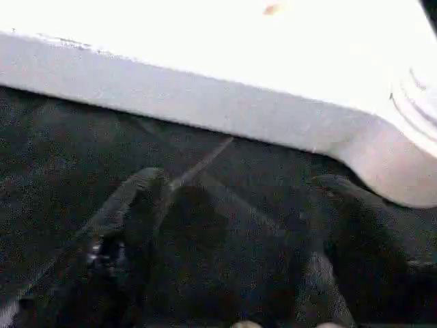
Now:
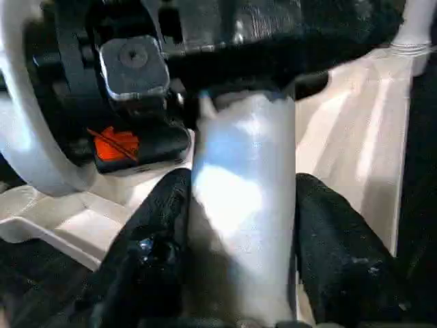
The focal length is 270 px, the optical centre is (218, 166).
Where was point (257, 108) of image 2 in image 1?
out of view
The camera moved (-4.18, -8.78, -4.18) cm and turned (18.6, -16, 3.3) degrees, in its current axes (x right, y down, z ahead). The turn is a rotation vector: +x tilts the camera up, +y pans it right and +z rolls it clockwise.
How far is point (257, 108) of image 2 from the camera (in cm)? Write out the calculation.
In image 1: out of view, so can't triangulate
Estimated depth ≈ 9.4 cm
